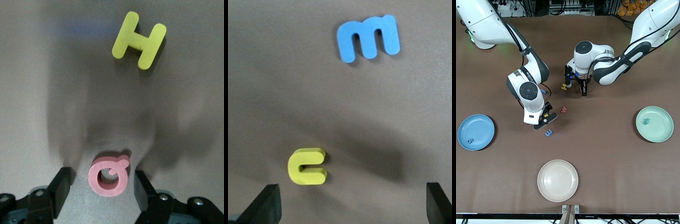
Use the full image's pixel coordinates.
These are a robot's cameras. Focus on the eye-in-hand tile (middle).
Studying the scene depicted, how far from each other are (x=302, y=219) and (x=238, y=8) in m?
0.148

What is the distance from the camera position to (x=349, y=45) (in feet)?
0.486

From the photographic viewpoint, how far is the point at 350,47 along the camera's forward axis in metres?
0.148

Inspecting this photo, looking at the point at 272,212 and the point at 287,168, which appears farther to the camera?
the point at 287,168

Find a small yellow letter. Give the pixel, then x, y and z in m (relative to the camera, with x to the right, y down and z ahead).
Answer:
(295, 168), at (-0.029, 0.037, 0.170)

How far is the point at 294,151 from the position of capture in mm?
175

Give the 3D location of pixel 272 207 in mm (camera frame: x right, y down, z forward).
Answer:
(-37, 52, 145)

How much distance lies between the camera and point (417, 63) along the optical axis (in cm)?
15.3

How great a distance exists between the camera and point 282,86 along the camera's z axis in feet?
0.545

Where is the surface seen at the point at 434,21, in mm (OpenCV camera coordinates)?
(59, -57, 146)

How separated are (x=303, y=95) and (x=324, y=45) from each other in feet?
0.117

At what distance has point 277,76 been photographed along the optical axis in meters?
0.165

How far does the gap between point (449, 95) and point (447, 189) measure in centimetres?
6.6

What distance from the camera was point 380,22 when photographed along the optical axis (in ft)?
0.469

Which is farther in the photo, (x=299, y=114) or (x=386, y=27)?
(x=299, y=114)

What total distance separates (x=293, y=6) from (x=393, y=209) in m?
0.152

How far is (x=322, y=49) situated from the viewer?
0.158m

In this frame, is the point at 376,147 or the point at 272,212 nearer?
the point at 272,212
